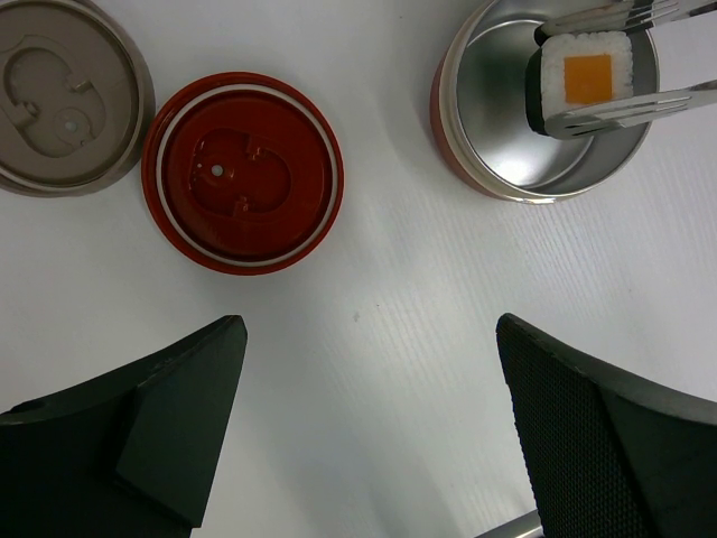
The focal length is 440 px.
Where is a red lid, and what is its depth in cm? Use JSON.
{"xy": [242, 167], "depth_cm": 26.8}
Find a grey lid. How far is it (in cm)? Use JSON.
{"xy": [75, 89], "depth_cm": 25.1}
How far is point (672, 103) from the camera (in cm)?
17.8
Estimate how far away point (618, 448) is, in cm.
7.6
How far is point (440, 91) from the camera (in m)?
0.24
